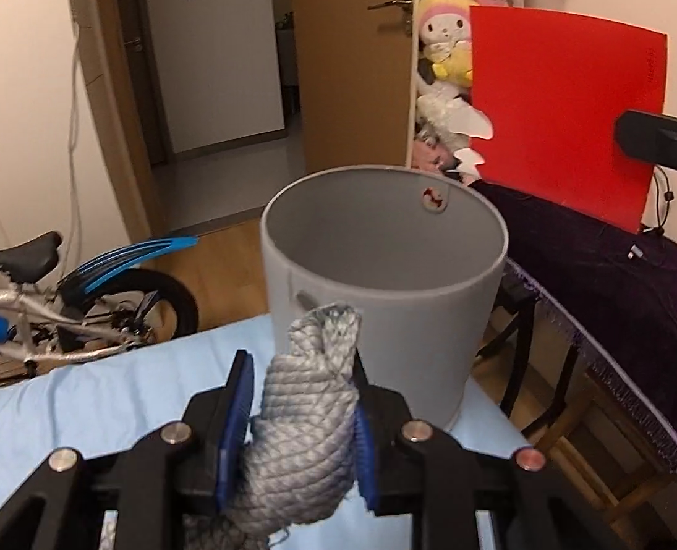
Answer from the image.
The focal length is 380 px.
* **dist the bicycle located at (36, 311) to pixel (459, 26):** 115.6 centimeters.
* **depth to the grey bin located at (385, 293):** 25.0 centimeters.
* **which farther the blue bed located at (60, 423) vs pixel (253, 204):** Pixel (253, 204).
* **3D dist the red envelope located at (567, 114) to the blue bed located at (60, 423):** 67.5 centimeters.
* **closer one (the red envelope located at (567, 114), the twisted grey cloth located at (305, 453)):** The twisted grey cloth.
* **the bicycle located at (36, 311) depth value:** 71.9 centimeters.
* **pixel (135, 251) distance to camera:** 81.6 centimeters.
* **depth to pixel (31, 534):** 4.1 centimeters.
